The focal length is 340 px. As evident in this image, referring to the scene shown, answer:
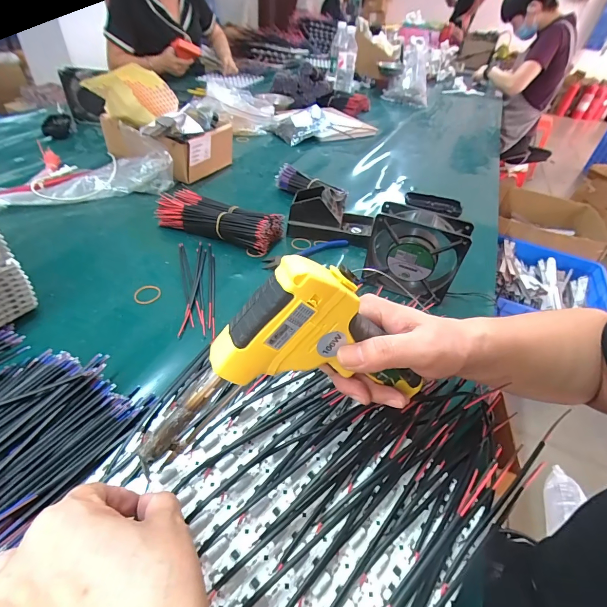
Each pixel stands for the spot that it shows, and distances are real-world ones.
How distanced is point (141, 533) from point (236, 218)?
18.25 inches

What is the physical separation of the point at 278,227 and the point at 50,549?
50.1 centimetres

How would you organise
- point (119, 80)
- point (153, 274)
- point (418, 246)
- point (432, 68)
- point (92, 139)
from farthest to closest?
point (432, 68) → point (92, 139) → point (119, 80) → point (153, 274) → point (418, 246)

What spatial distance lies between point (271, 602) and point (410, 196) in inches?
26.44

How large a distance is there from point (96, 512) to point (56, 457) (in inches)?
6.62

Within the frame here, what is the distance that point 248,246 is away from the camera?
546 mm

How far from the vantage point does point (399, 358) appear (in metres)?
0.20

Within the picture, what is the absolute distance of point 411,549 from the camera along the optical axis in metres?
0.23

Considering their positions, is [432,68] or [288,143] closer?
[288,143]

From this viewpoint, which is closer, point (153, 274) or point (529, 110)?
point (153, 274)

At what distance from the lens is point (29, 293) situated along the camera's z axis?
0.41m

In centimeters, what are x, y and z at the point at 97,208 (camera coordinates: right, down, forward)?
(-38.4, -17.7, 63.5)

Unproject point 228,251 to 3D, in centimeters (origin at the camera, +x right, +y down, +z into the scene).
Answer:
(-12.2, -8.5, 55.5)

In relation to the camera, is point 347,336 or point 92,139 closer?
point 347,336

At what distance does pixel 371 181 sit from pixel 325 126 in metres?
0.26

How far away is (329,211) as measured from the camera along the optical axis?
56.9 centimetres

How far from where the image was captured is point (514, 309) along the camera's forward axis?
1233mm

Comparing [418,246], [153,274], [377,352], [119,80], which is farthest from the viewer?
[119,80]

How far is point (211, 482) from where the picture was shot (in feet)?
0.80

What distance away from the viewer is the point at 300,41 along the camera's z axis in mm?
2058

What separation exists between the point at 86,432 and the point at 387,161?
0.83 meters

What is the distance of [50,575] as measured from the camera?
0.440 ft

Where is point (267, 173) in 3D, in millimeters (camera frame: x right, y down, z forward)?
(-86, -306, 805)
